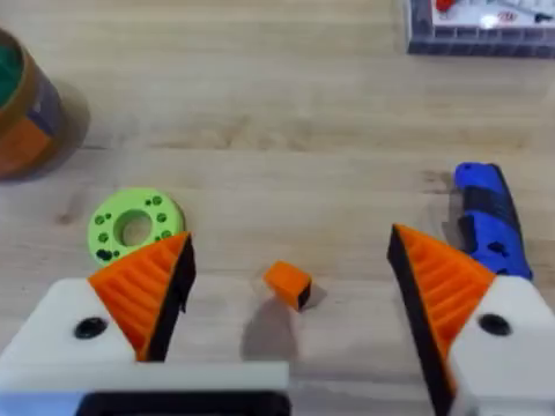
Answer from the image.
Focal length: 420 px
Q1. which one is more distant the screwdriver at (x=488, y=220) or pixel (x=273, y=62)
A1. Between the screwdriver at (x=488, y=220) and pixel (x=273, y=62), the more distant from the lens is pixel (x=273, y=62).

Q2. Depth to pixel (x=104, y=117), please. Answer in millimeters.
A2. The estimated depth of pixel (x=104, y=117) from the camera is 484 millimeters.

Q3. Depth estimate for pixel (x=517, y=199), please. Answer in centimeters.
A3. Pixel (x=517, y=199) sits 42 centimeters from the camera.

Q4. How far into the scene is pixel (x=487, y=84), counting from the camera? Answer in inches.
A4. Pixel (x=487, y=84) sits 19 inches from the camera.

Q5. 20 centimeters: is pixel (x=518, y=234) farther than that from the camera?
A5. Yes

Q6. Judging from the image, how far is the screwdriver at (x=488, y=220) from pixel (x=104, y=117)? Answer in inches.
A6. The direct distance between the screwdriver at (x=488, y=220) and pixel (x=104, y=117) works out to 16 inches.

